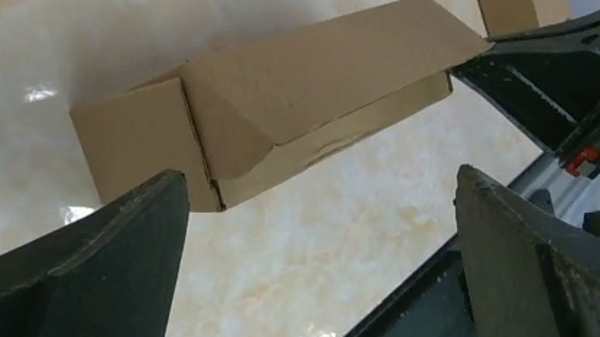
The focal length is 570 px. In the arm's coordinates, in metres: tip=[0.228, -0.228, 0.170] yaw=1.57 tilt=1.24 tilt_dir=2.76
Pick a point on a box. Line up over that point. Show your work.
Box: pixel (252, 112)
Where the gripper would land: (71, 200)
Error right in the picture ≈ 0.013 m
Error up in the picture ≈ 0.026 m
Picture right, in the arm's axes = (cos(yaw), sin(yaw)) = (cos(1.57), sin(1.57)) = (0.001, 1.000)
Picture up, in the arm's axes = (-sin(yaw), cos(yaw)) = (-1.000, 0.001)
Move = error right × picture right + error up × picture up = 0.013 × (0.001, 1.000) + 0.026 × (-1.000, 0.001) = (-0.026, 0.013) m
New position = tip + move = (0.228, -0.228) + (-0.026, 0.013) = (0.202, -0.215) m
Length of the move = √((-0.026)² + 0.013²) = 0.029 m
Lined up before the move (within 0.02 m)? 0.029 ≥ 0.02, so no
